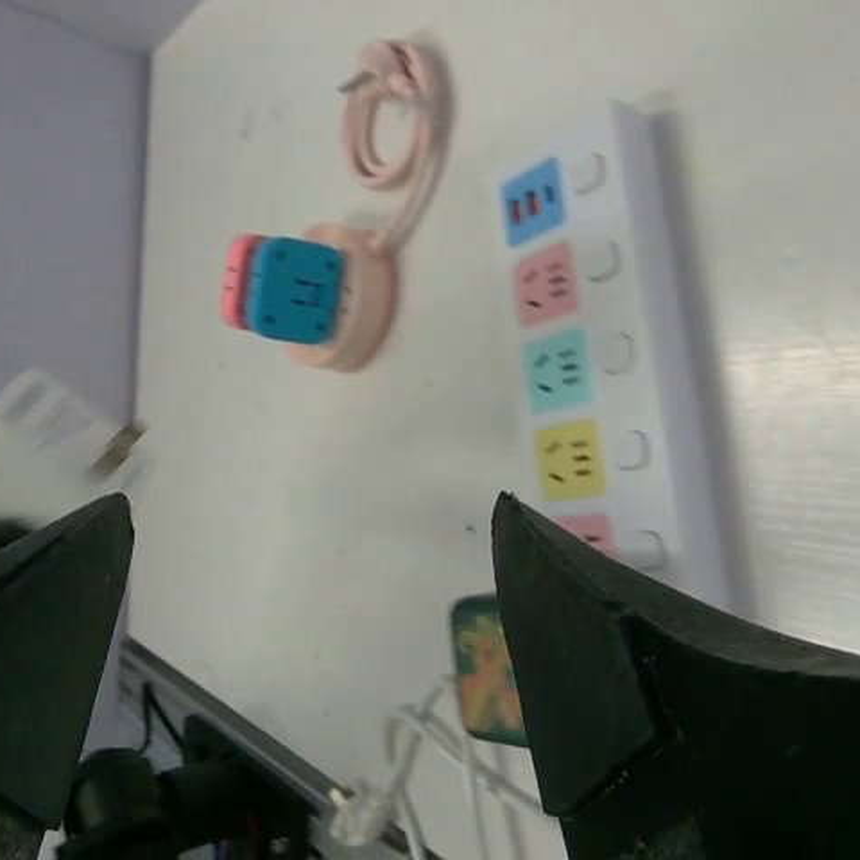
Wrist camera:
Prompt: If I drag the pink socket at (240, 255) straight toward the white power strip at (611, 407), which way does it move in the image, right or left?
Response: right

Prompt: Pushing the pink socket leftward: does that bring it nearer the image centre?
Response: no

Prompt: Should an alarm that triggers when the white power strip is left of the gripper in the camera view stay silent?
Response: yes

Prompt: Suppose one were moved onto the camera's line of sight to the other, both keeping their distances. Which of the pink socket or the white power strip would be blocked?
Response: the pink socket

